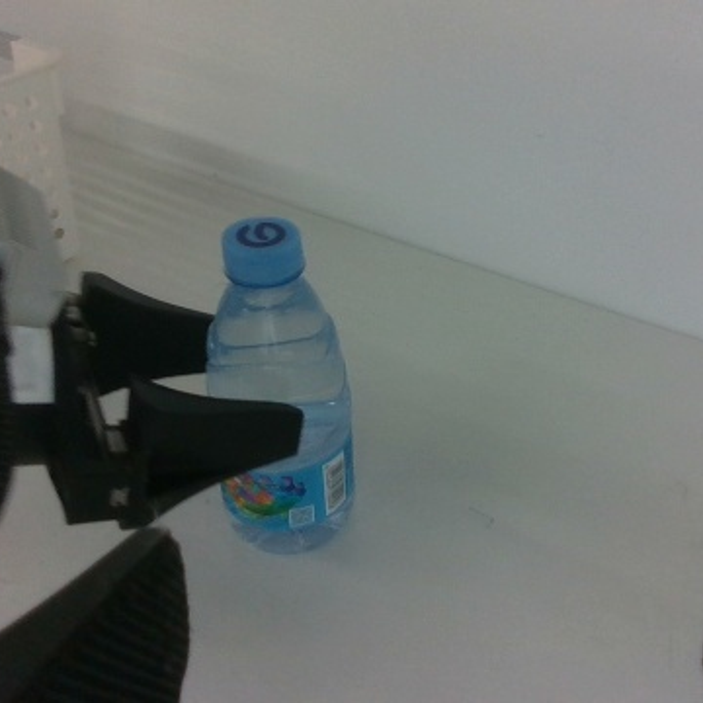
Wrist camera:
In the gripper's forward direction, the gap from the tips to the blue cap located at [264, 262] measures 227 millimeters.
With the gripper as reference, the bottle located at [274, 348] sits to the left.
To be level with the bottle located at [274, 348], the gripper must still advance 236 millimeters.
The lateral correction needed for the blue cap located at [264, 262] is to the left.
